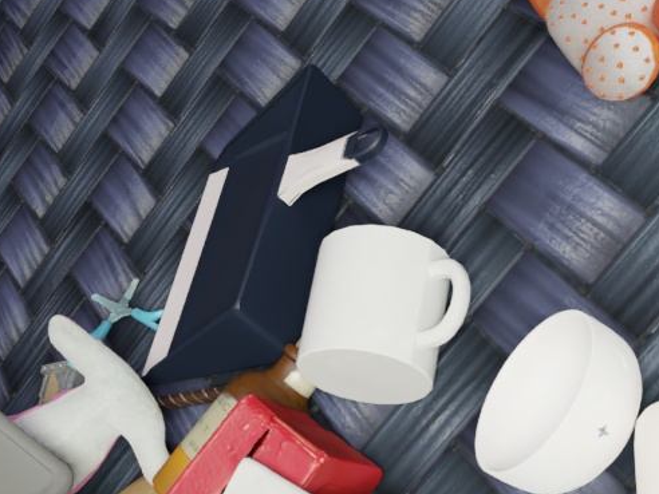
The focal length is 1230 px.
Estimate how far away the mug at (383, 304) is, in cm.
81.4
